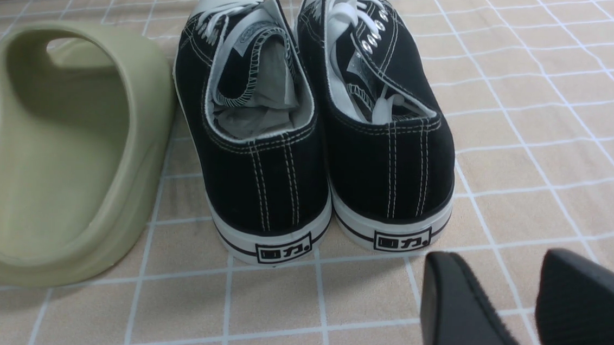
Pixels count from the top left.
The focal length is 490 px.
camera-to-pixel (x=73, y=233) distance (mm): 302
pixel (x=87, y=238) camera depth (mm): 265
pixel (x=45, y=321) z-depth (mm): 276
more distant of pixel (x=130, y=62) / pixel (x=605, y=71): pixel (x=605, y=71)
